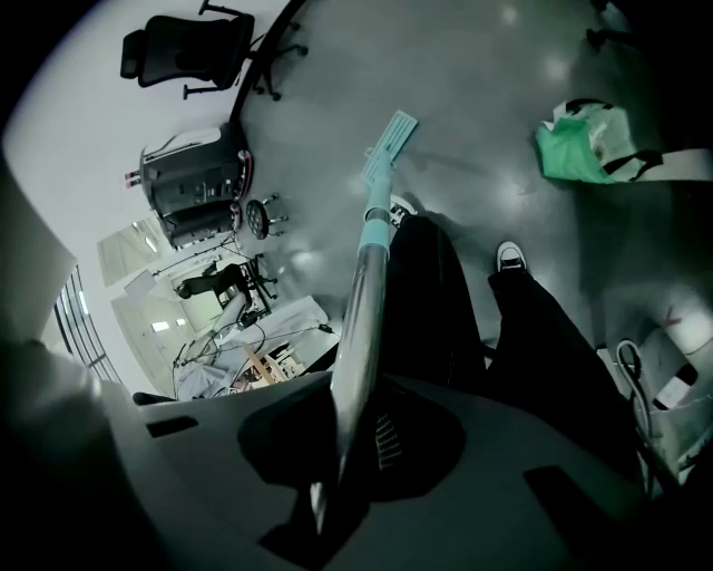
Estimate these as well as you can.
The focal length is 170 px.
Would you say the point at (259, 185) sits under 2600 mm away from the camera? yep
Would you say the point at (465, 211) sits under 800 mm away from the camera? yep
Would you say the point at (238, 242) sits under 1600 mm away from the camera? nope
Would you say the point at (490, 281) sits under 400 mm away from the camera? nope
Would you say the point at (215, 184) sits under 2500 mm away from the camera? yep
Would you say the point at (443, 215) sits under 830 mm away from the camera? yep
